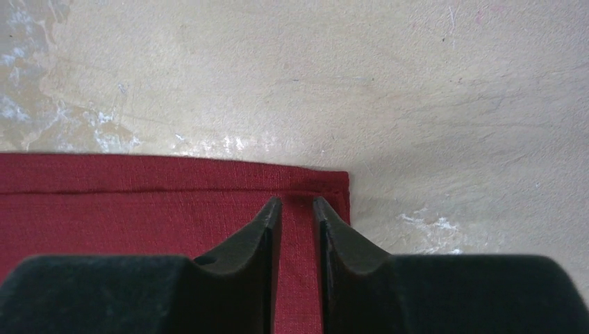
State how much farther from the camera pixel (305, 184) is than pixel (171, 289). (Unit: inches) Round it.
Answer: 5 inches
Please report the distance between the lens and pixel (176, 14). (Unit: inches) Round it.
Answer: 6 inches
How much distance lies between pixel (409, 37) and pixel (19, 73), point to point? (Unit: inches) Round it.
Answer: 9 inches
In terms of depth, which comes first from the camera: pixel (206, 202) or pixel (409, 37)?
Answer: Pixel (409, 37)
